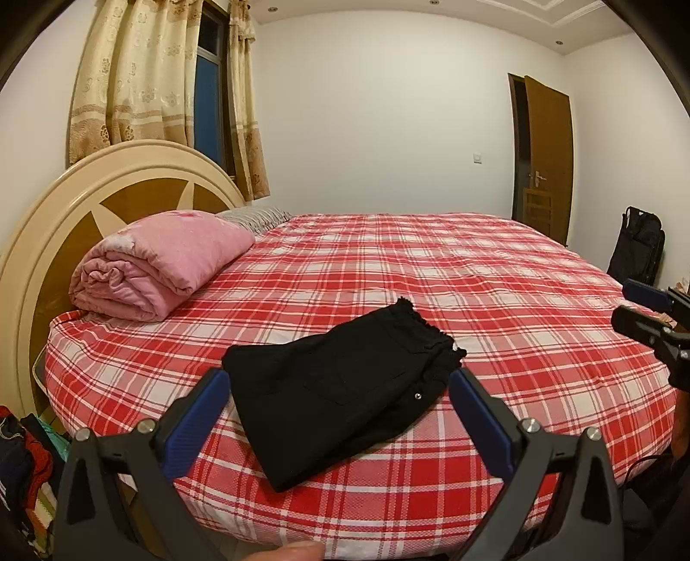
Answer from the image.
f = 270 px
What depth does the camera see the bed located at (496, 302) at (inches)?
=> ~21 in.
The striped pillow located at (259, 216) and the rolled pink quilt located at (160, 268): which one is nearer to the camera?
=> The rolled pink quilt.
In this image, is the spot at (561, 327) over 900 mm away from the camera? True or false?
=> False.
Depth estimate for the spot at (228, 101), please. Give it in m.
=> ~1.45 m.
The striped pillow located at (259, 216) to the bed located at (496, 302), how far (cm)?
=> ~113 cm.
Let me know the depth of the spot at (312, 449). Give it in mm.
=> ~233 mm.
